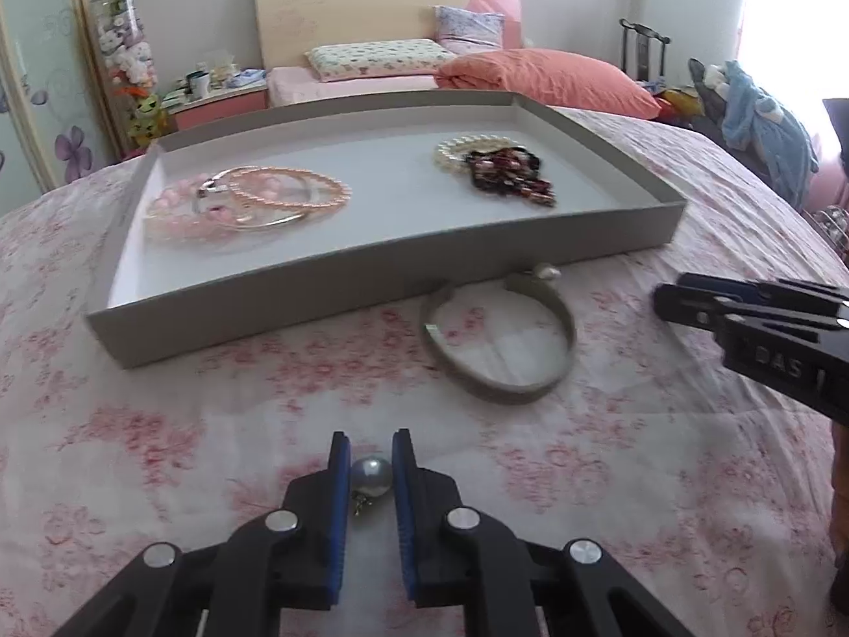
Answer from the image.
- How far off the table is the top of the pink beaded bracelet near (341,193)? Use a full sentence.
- Measured up from the table, the highest point of the pink beaded bracelet near (341,193) is at 17 millimeters.
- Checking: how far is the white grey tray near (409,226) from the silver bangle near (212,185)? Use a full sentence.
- The 3D distance between the white grey tray near (409,226) and the silver bangle near (212,185) comes to 123 millimeters.
